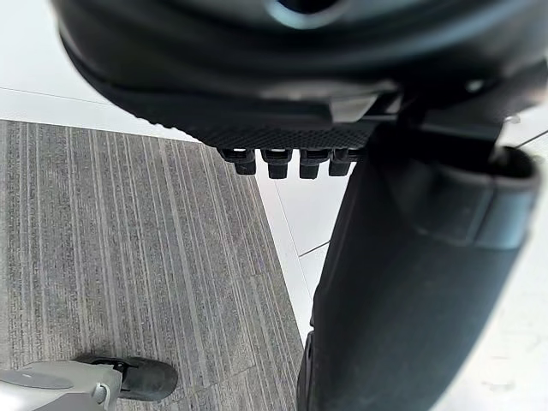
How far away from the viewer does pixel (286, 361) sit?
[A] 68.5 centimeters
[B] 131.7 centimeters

A

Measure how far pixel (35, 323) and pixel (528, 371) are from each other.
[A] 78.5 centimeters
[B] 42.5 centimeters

A

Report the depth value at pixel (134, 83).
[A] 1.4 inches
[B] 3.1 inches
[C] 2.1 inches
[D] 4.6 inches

C

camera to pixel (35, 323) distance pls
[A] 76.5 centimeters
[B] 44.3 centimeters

B

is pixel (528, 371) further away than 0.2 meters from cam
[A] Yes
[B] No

A

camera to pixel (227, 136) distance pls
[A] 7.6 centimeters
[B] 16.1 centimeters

A

